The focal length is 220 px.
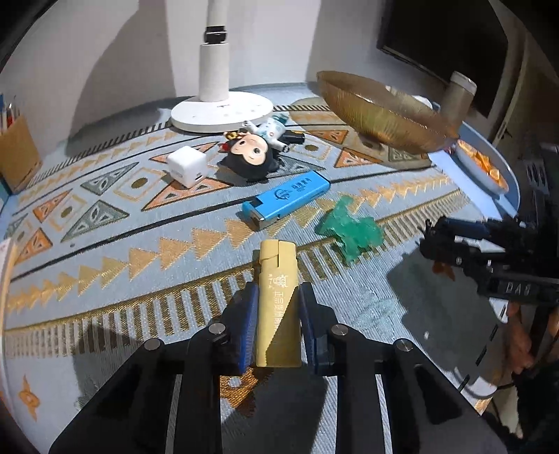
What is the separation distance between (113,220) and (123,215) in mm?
11

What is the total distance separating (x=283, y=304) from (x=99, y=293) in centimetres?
13.0

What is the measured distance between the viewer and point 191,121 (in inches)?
9.27

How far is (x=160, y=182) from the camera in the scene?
0.183 m

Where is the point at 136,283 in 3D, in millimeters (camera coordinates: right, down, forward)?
(-96, 34, 120)

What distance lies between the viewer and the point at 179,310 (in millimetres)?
116

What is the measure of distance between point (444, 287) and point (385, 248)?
0.070 meters

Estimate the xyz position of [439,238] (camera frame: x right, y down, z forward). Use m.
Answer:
(0.129, 0.004, 0.136)

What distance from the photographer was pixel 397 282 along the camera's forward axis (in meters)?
0.143

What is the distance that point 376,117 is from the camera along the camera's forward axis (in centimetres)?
21.5

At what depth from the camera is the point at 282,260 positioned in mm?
129

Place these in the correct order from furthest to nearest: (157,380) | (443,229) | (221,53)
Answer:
(221,53) > (443,229) > (157,380)

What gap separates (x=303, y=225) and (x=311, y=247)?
0.82 inches

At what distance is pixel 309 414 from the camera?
8.6 cm

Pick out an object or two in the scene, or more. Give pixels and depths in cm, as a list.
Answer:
- white charger cube (187, 166): 16.2 cm
- blue lighter (287, 201): 16.4 cm
- dark-haired doll (253, 155): 16.8 cm
- mat (105, 251): 13.0 cm
- yellow lighter (278, 279): 12.1 cm

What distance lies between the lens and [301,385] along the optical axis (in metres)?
0.097

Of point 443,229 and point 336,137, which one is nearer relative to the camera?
point 443,229

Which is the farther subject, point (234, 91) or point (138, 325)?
point (234, 91)
